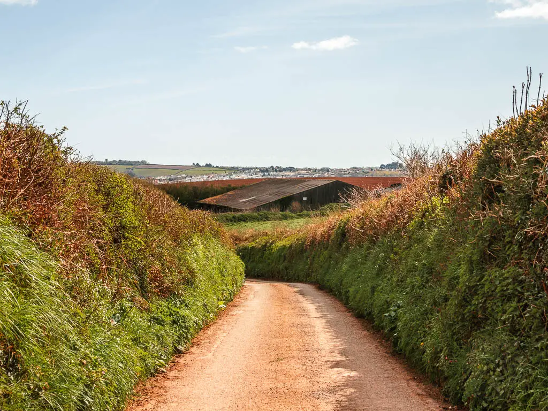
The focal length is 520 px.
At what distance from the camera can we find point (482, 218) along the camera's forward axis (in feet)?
25.1

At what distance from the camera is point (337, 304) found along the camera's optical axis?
1758cm

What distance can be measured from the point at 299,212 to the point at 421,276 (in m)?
46.1

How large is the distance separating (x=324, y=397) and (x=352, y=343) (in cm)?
370

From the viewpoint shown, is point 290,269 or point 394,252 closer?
point 394,252

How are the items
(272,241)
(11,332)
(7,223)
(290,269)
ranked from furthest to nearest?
(272,241), (290,269), (7,223), (11,332)

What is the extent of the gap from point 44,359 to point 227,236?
24.7m

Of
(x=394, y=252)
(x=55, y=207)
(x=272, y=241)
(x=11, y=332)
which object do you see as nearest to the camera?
(x=11, y=332)

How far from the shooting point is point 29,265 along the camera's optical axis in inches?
211

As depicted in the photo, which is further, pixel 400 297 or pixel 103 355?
pixel 400 297

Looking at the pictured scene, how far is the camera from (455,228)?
9.34 m

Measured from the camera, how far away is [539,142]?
6902 millimetres

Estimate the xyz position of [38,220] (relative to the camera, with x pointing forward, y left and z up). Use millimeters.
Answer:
(6566, 2975, -193)

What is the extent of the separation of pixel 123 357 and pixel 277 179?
65.5 metres

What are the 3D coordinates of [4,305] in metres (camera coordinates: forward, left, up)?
(4.69, 2.44, -0.91)

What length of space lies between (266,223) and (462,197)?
1702 inches

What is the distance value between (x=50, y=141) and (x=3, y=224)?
2.71 meters

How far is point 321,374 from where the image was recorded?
8.38 meters

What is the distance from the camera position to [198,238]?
1792cm

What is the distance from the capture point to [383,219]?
1605cm

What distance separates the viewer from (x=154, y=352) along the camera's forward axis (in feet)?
28.4

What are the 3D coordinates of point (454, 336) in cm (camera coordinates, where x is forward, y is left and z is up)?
(759, -263, -191)

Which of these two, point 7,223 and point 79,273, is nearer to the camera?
point 7,223
